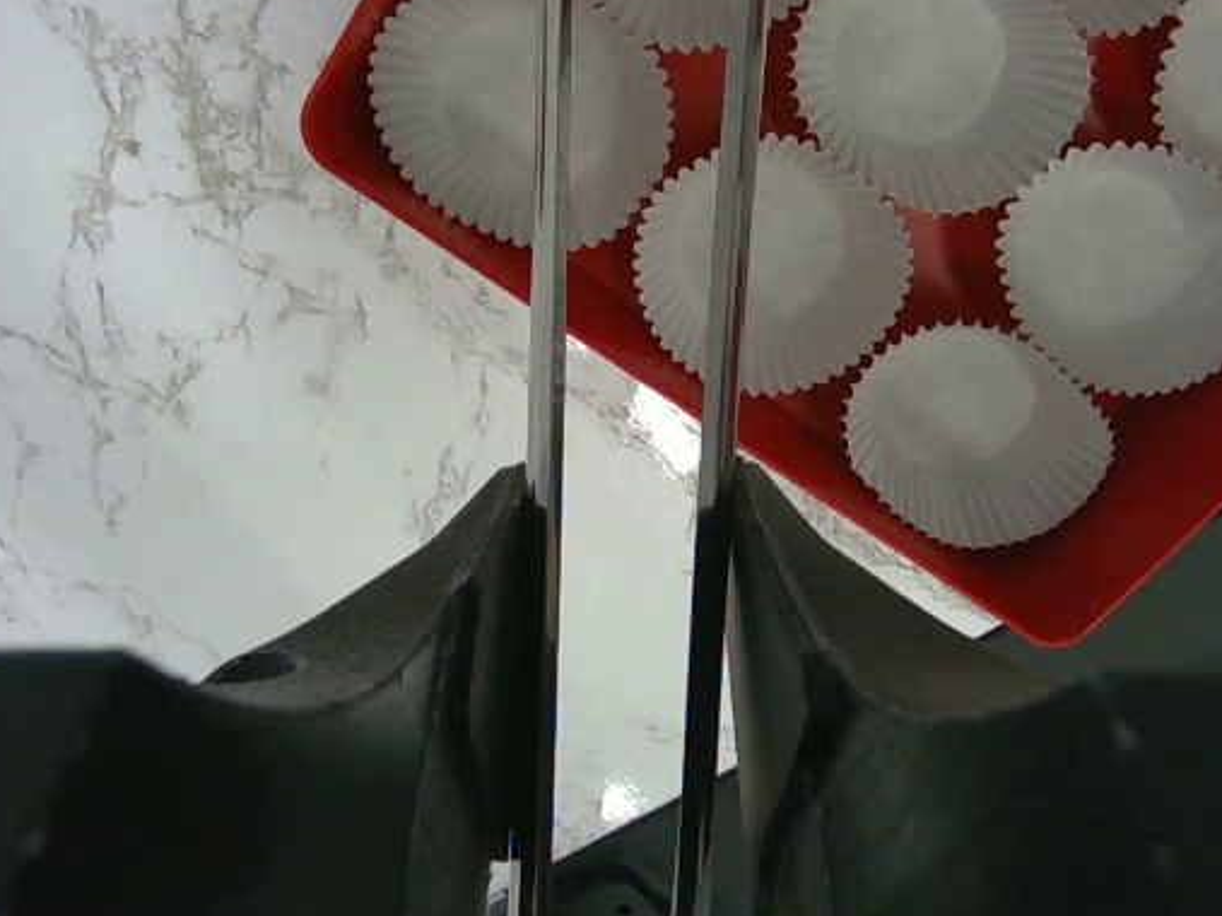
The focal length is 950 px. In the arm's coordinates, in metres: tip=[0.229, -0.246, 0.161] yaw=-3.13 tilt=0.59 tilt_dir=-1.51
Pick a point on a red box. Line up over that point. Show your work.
Red box: pixel (1189, 447)
Spot straight below the gripper: (649, 311)
Offset right in the picture ~ 0.153 m
Offset up in the picture ~ -0.038 m
Picture right, in the arm's axes = (cos(yaw), sin(yaw)) = (cos(-3.13), sin(-3.13)) = (-1.000, -0.012)
Picture up, in the arm's axes = (-sin(yaw), cos(yaw)) = (0.012, -1.000)
Move = offset right * picture right + offset up * picture up = 0.153 * (-1.000, -0.012) + (-0.038) * (0.012, -1.000) = (-0.153, 0.036) m
Target = tip + move = (0.229, -0.246) + (-0.153, 0.036) = (0.076, -0.210) m
Distance to move = sqrt((-0.153)**2 + 0.036**2) = 0.157 m
Lined up to begin with (within 0.02 m)? 0.157 >= 0.02, so no
